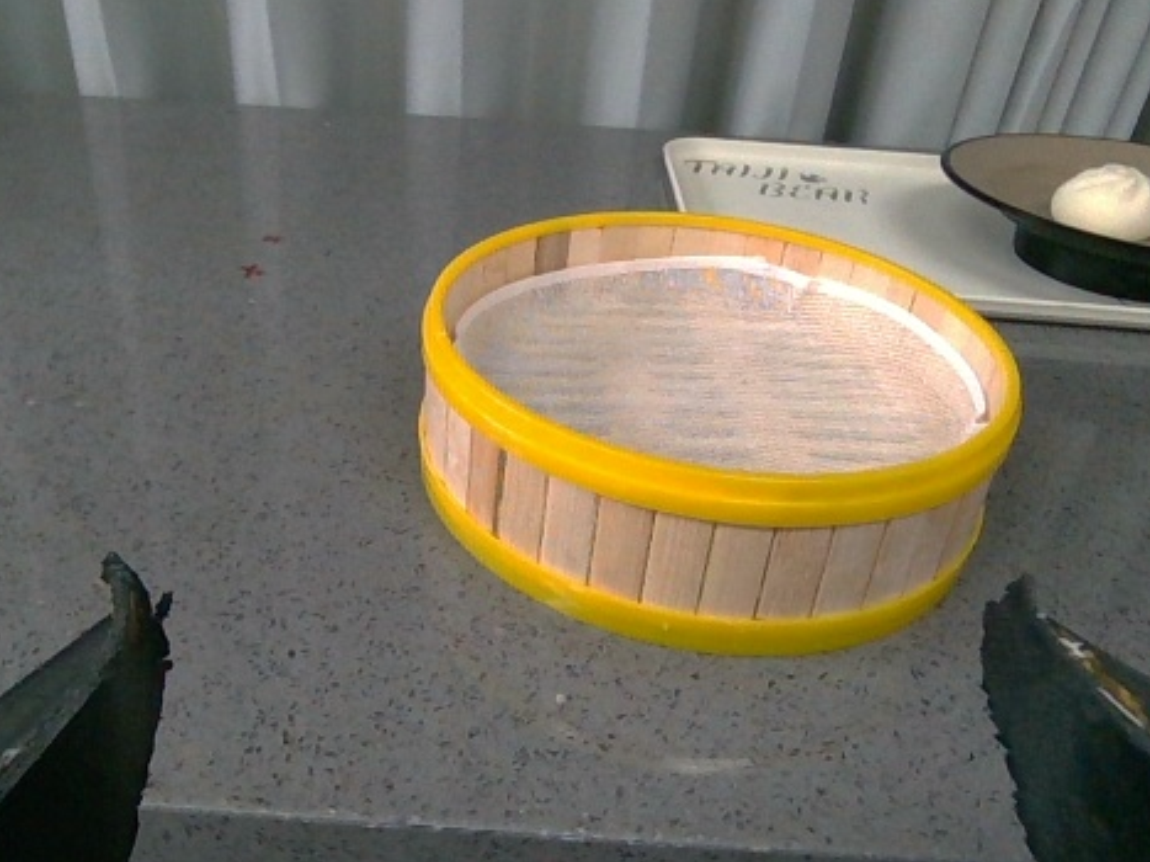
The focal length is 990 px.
Can I get the width of the yellow-rimmed steamer basket at <656, 547>? (Unit: cm) Format: JSON
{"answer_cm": 19}
In this picture, how far from the camera is the yellow-rimmed steamer basket at <656, 547>? (Unit: cm) Format: JSON
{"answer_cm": 30}
